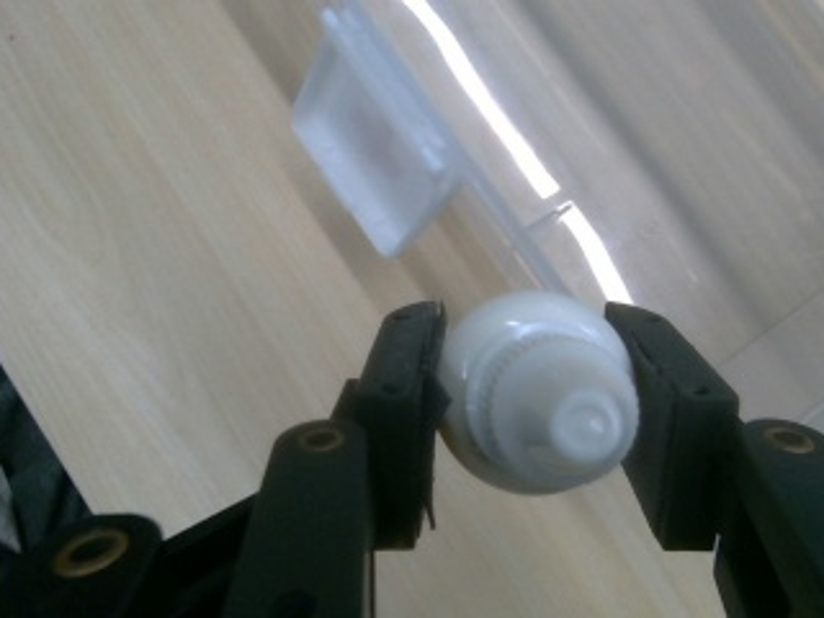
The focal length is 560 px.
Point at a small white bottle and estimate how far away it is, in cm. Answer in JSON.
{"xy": [539, 390], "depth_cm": 7.3}
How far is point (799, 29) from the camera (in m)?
0.276
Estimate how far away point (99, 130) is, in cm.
26.5
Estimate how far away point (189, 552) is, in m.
0.060
